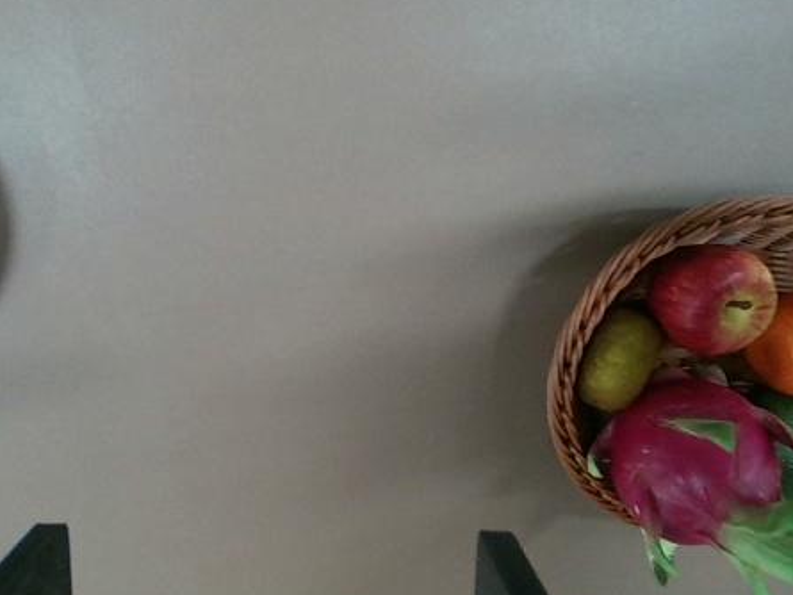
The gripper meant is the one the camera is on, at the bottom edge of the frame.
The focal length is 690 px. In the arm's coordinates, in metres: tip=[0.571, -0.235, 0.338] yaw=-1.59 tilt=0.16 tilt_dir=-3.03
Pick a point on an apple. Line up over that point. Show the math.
Apple: at (710, 293)
Spot straight below the gripper: (292, 280)
Error right in the picture: about 0.260 m
Error up in the picture: about 0.002 m
Picture right, in the arm's axes = (cos(yaw), sin(yaw)) = (cos(-1.59), sin(-1.59)) = (-0.019, -1.000)
Picture up, in the arm's axes = (-sin(yaw), cos(yaw)) = (1.000, -0.019)
Move = error right * picture right + error up * picture up = 0.260 * (-0.019, -1.000) + 0.002 * (1.000, -0.019) = (-0.003, -0.260) m
Target = tip + move = (0.571, -0.235) + (-0.003, -0.260) = (0.568, -0.495) m
Length of the move = sqrt((-0.003)^2 + (-0.260)^2) = 0.260 m
Lined up to begin with (within 0.02 m)? 0.260 >= 0.02, so no
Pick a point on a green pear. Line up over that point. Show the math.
Green pear: at (622, 353)
Spot straight below the gripper: (292, 280)
Error right in the picture: about 0.214 m
Error up in the picture: about -0.040 m
Picture right, in the arm's axes = (cos(yaw), sin(yaw)) = (cos(-1.59), sin(-1.59)) = (-0.019, -1.000)
Picture up, in the arm's axes = (-sin(yaw), cos(yaw)) = (1.000, -0.019)
Move = error right * picture right + error up * picture up = 0.214 * (-0.019, -1.000) + (-0.040) * (1.000, -0.019) = (-0.044, -0.213) m
Target = tip + move = (0.571, -0.235) + (-0.044, -0.213) = (0.527, -0.448) m
Length of the move = sqrt((-0.044)^2 + (-0.213)^2) = 0.217 m
Lined up to begin with (within 0.02 m)? 0.217 >= 0.02, so no
